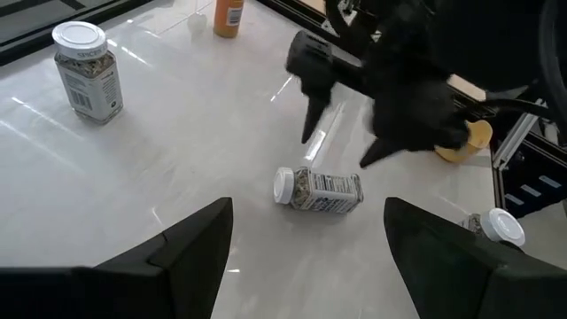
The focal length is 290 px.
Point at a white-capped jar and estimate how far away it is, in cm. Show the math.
Position in the image: (85, 60)
Edge pixels: (72, 21), (106, 121)
Size in pixels = sqrt((106 - 72)**2 + (121 - 21)**2) = 106 px
Physical size ~ 11.2 cm
Distance = focal length * physical size / size in pixels = 290 * 11.2 / 106 = 30.6 cm
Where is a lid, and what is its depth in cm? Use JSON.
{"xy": [80, 38], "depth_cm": 27.8}
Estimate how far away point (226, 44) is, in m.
0.52
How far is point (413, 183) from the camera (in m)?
0.47
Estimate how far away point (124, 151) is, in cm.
34.3
